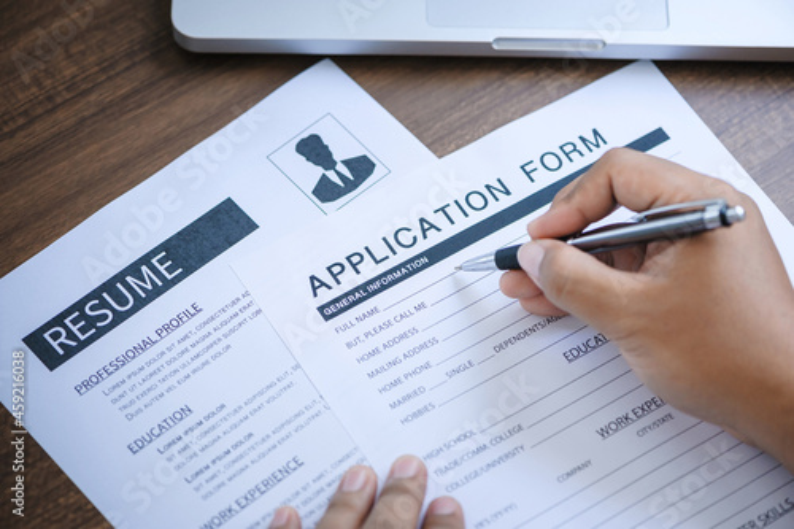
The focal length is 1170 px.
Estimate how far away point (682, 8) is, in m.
0.588
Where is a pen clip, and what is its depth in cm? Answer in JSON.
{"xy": [680, 208], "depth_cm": 51.0}
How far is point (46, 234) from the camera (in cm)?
58.4
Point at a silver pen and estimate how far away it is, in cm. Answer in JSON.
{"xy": [628, 231], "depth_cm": 50.8}
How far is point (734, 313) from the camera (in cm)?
50.8
